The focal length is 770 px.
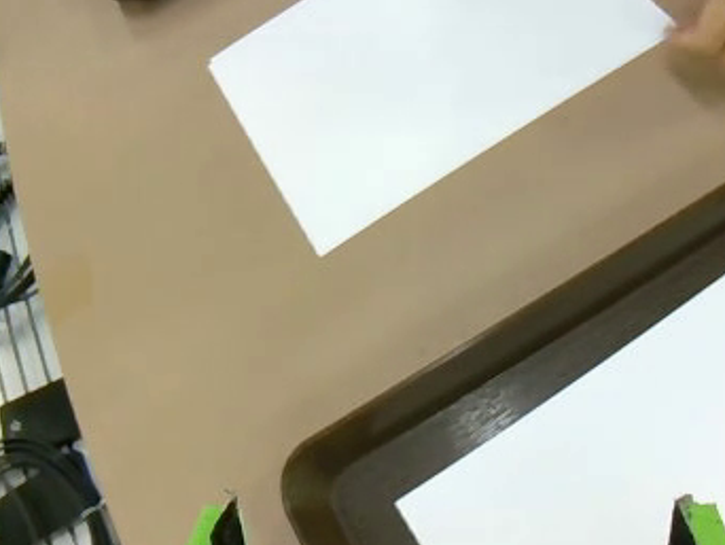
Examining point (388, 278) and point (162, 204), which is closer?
point (388, 278)

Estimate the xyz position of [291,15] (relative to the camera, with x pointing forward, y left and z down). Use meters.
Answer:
(0.597, 0.061, -0.207)

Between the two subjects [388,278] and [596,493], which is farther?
[388,278]

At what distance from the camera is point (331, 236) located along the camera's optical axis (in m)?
0.51

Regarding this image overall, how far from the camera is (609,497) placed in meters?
0.39

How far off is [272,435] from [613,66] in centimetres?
33.4

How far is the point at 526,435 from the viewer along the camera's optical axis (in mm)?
414

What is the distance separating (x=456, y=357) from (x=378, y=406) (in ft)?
0.18

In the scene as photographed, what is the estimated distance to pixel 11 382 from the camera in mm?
722

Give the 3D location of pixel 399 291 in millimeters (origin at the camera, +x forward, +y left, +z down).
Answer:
(477, -23, 12)

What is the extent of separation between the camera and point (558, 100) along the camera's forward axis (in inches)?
19.53

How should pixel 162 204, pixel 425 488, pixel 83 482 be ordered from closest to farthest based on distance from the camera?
pixel 425 488, pixel 162 204, pixel 83 482

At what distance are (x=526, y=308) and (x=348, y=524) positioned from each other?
0.16 m

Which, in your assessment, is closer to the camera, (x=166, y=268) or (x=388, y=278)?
(x=388, y=278)

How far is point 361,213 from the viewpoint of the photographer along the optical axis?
0.51 meters

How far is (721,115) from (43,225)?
520 mm

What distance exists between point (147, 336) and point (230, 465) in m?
0.12

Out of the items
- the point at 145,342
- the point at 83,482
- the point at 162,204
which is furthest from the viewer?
the point at 83,482

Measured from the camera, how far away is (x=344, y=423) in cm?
44.3

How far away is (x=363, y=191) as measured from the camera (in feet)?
1.68

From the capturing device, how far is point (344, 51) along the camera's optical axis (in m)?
0.57

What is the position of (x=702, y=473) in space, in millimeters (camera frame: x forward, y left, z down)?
(376, -183, 110)

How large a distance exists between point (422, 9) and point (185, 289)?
27.2cm
